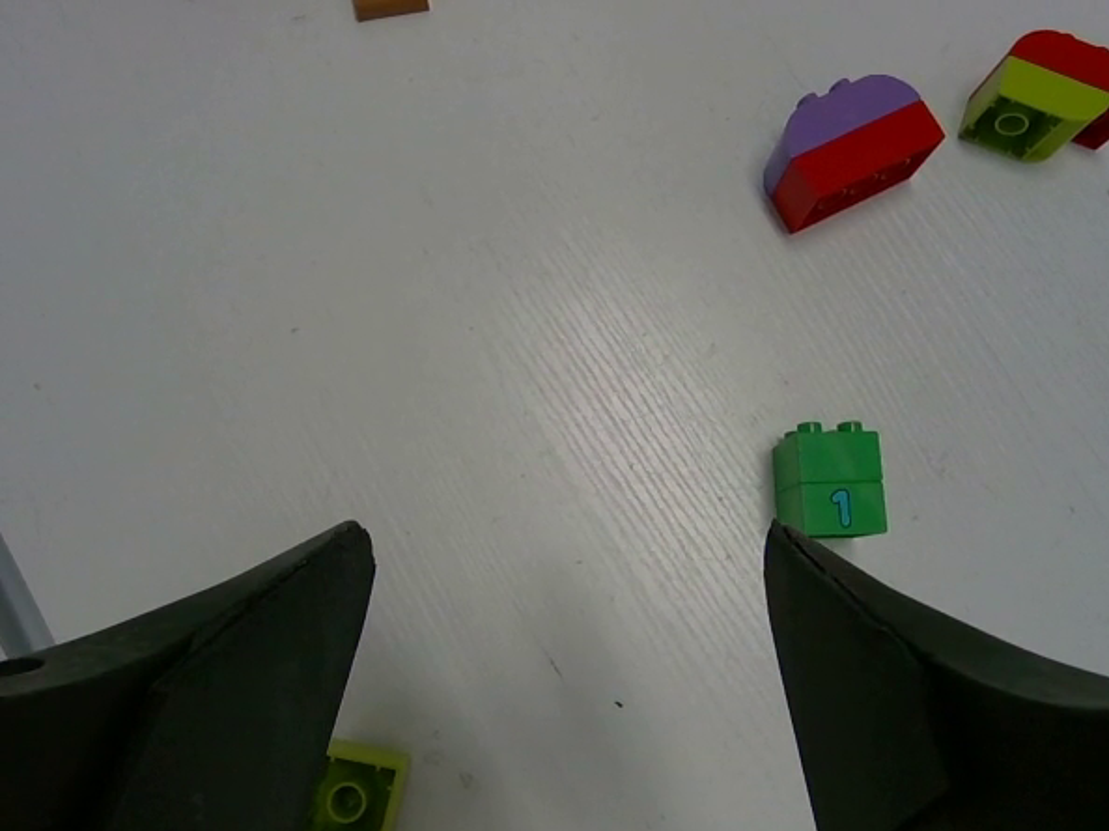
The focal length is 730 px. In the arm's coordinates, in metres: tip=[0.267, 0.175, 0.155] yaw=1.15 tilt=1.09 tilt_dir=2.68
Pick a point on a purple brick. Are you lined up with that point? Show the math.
Purple brick: at (828, 116)
Where the gripper would land if lowered vertically: (556, 574)
Error right in the picture ≈ 0.105 m
Error up in the picture ≈ 0.182 m
Picture right, in the arm's axes = (cos(yaw), sin(yaw)) = (cos(1.15), sin(1.15)) = (0.408, 0.913)
Picture up, in the arm's axes = (-sin(yaw), cos(yaw)) = (-0.913, 0.408)
Move = error right × picture right + error up × picture up = 0.105 × (0.408, 0.913) + 0.182 × (-0.913, 0.408) = (-0.123, 0.170) m
New position = tip + move = (0.267, 0.175) + (-0.123, 0.170) = (0.144, 0.345) m
Distance to move = √((-0.123)² + 0.170²) = 0.210 m
Lined up (within 0.02 m)? 0.210 ≥ 0.02, so no
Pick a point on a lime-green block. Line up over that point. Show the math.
Lime-green block: at (1027, 111)
Where the gripper would land if lowered vertically: (556, 574)
Error right in the picture ≈ 0.196 m
Error up in the picture ≈ 0.195 m
Picture right, in the arm's axes = (cos(yaw), sin(yaw)) = (cos(1.15), sin(1.15)) = (0.408, 0.913)
Picture up, in the arm's axes = (-sin(yaw), cos(yaw)) = (-0.913, 0.408)
Move = error right × picture right + error up × picture up = 0.196 × (0.408, 0.913) + 0.195 × (-0.913, 0.408) = (-0.098, 0.259) m
New position = tip + move = (0.267, 0.175) + (-0.098, 0.259) = (0.169, 0.434) m
Distance to move = √((-0.098)² + 0.259²) = 0.277 m
Lined up already (within 0.02 m)? 0.277 ≥ 0.02, so no
